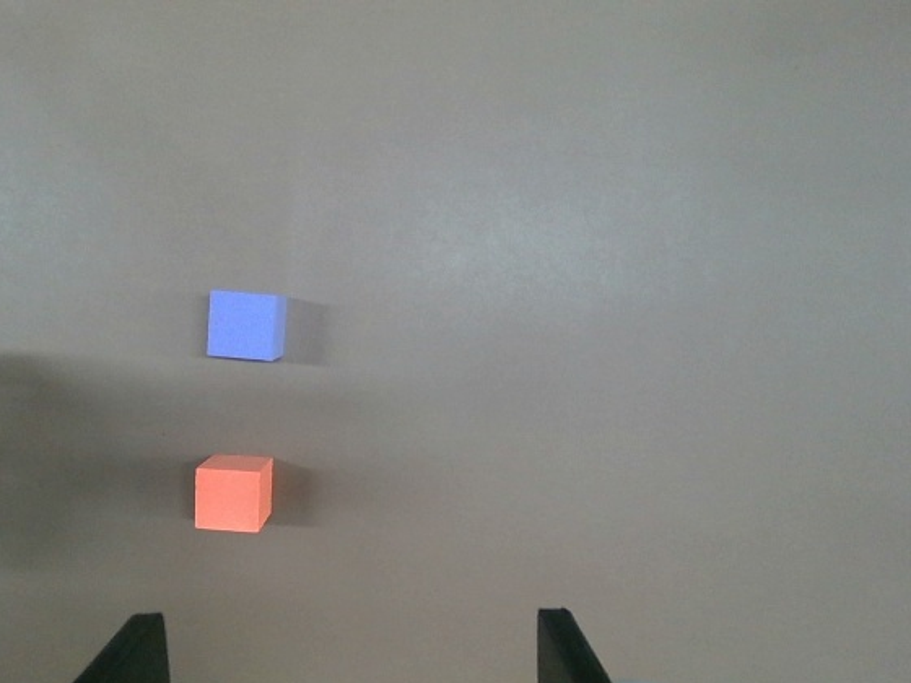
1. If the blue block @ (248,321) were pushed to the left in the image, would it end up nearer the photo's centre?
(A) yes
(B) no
B
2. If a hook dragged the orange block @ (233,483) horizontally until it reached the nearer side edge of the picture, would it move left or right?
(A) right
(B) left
B
